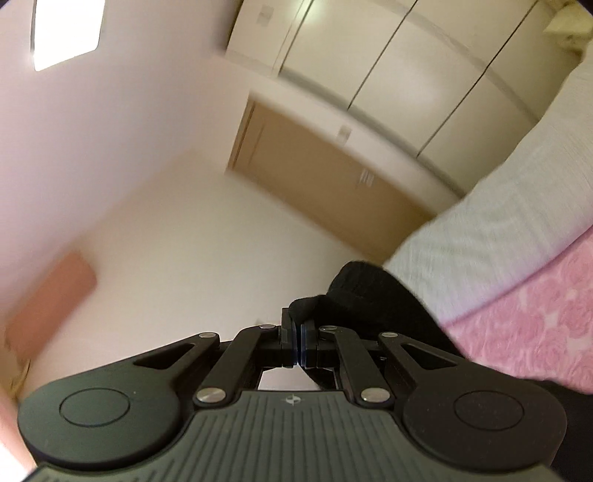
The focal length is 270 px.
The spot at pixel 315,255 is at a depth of 2.60 metres.
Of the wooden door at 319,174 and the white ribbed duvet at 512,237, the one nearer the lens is the white ribbed duvet.
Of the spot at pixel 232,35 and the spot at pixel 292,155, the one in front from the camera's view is the spot at pixel 232,35.
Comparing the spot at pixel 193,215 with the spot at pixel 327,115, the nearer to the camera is the spot at pixel 327,115.
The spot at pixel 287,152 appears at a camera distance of 2.25 metres.
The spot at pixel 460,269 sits 0.83 metres from the camera.
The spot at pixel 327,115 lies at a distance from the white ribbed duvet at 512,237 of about 1.62 metres.
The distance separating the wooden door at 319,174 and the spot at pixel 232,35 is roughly 1.39 metres.
